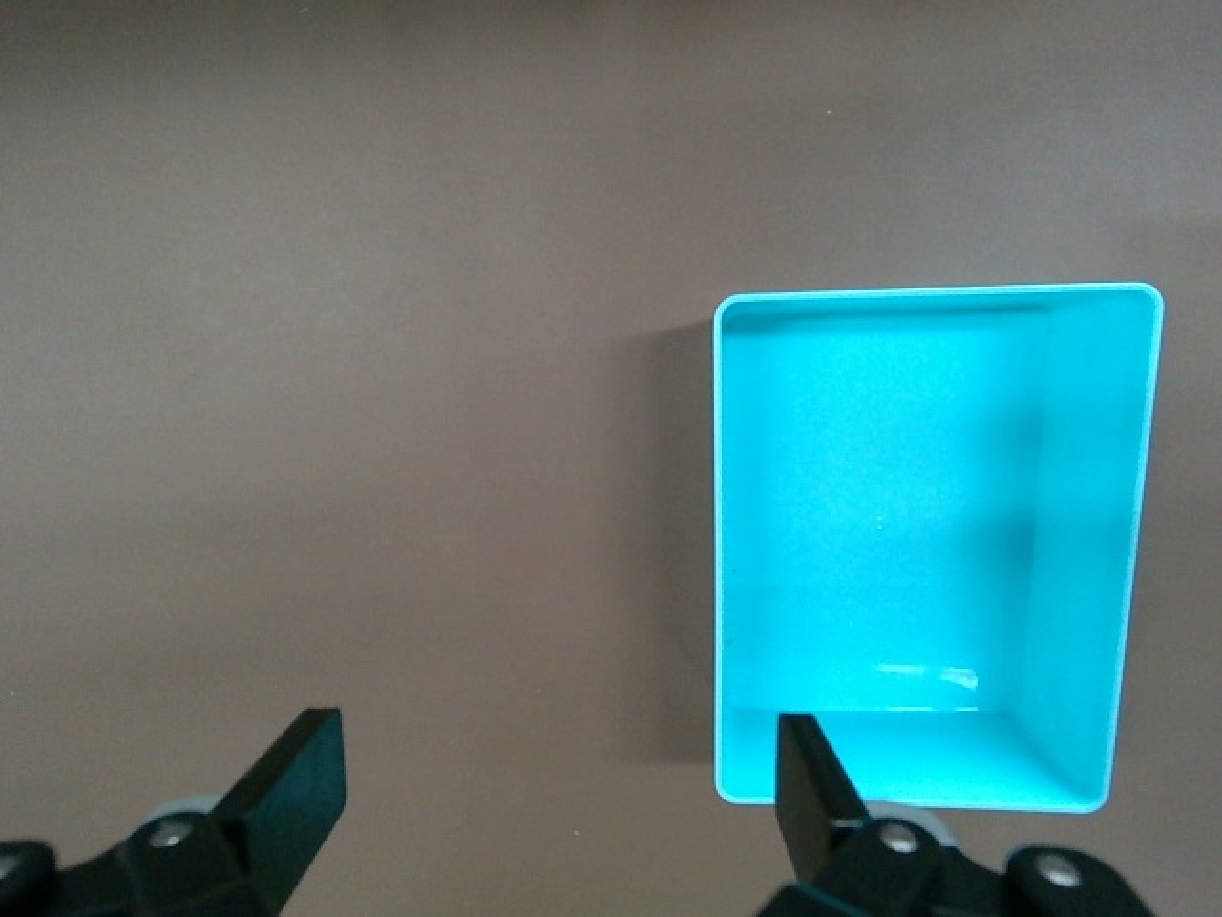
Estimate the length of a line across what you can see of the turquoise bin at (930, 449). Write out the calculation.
Actual size ≈ 25.5 cm
Edge pixels: (716, 547), (1135, 547)
Size in the image = 1135 - 716 = 419 px
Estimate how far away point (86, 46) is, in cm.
52.0
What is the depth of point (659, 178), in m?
0.502
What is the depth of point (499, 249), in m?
0.520
